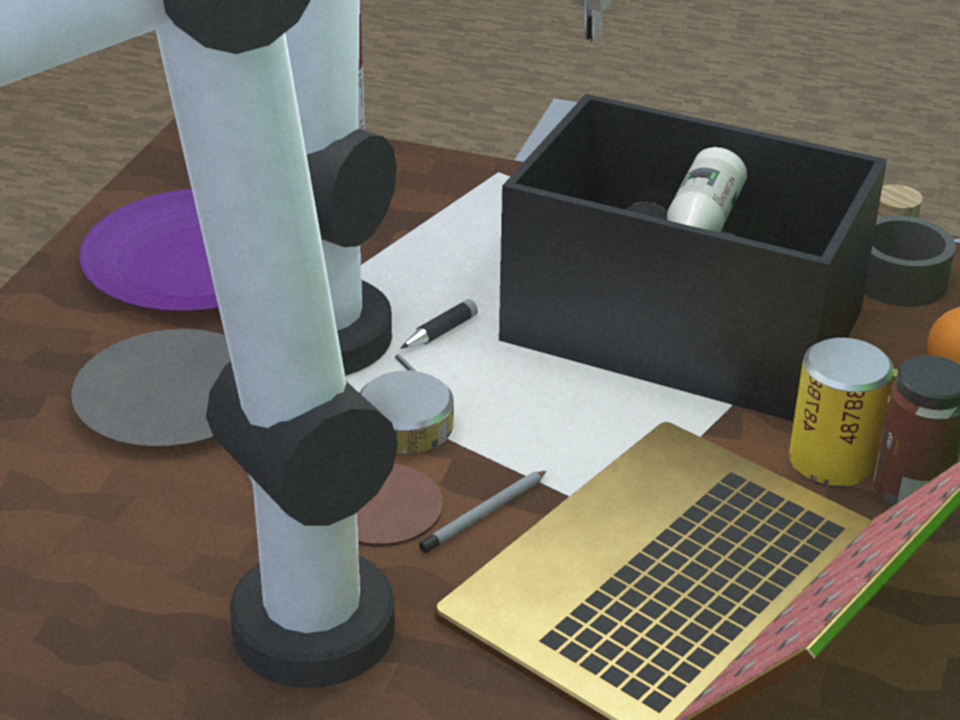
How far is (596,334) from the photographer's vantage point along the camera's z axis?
156.7 cm

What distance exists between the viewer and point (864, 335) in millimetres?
1636

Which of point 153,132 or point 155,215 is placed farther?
point 153,132

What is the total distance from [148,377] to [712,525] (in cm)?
53.7

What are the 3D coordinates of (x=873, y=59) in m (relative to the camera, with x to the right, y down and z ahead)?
(0.929, -0.710, 4.016)

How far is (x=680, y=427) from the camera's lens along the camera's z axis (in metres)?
1.50

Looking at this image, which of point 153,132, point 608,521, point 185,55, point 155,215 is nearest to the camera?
point 185,55

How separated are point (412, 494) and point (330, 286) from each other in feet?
0.73

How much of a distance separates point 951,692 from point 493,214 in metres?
0.76

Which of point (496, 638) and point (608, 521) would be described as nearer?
point (496, 638)

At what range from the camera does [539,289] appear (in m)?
1.57

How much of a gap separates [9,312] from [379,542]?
19.74 inches

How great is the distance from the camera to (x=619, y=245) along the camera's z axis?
1.50m

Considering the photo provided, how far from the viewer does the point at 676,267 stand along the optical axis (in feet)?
4.88

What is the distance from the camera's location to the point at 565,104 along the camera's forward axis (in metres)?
3.33

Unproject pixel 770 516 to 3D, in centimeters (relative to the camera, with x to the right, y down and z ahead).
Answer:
(23.9, 12.9, 140.1)

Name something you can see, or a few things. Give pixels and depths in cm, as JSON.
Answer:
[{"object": "jar", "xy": [919, 427], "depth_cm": 136.9}, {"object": "can", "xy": [840, 412], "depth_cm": 140.0}]

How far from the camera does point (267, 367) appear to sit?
43.64 inches
